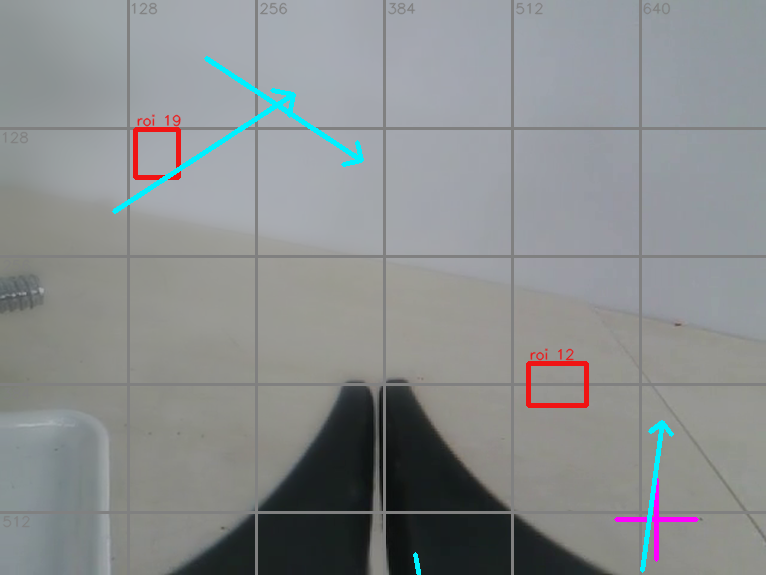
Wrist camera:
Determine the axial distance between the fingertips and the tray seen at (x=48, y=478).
173 millimeters.
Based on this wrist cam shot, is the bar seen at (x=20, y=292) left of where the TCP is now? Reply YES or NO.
YES.
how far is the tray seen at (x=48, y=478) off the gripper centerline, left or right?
187 millimeters to the left.
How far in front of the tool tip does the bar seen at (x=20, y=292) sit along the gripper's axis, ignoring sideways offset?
272 millimeters.
